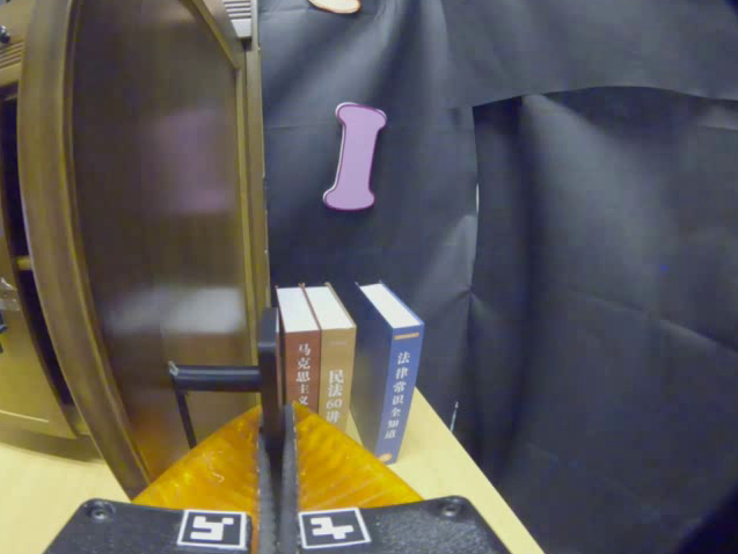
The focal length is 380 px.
What's the camera's distance to the spot at pixel x=497, y=136? 84.7 cm
distance the spot at pixel x=291, y=511 and the spot at pixel x=516, y=475 97.0 cm
Could you estimate how far the spot at pixel x=480, y=300 is from the camera? 103.3 cm
What distance is the spot at pixel x=291, y=511 from the camera at? 6.9 cm
Depth-wise, the spot at pixel x=16, y=269 or the spot at pixel x=446, y=195: which comes first? the spot at pixel x=16, y=269
Find the distance between the spot at pixel x=400, y=498 and the spot at pixel x=497, y=136. 95.5 cm
How far off is the spot at pixel x=516, y=475 from whoever took this picture? 77.4 cm
Depth estimate for the spot at pixel x=400, y=498, please. 7.9 cm
